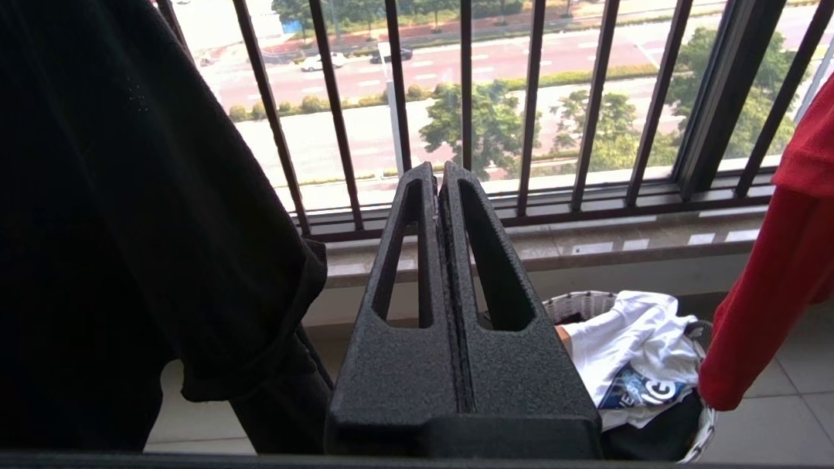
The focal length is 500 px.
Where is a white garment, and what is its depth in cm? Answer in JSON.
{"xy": [634, 355], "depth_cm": 90.4}
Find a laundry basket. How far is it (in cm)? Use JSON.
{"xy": [589, 303], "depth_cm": 102.3}
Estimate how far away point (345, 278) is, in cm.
120.0
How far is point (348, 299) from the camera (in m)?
1.262
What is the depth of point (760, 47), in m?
0.942
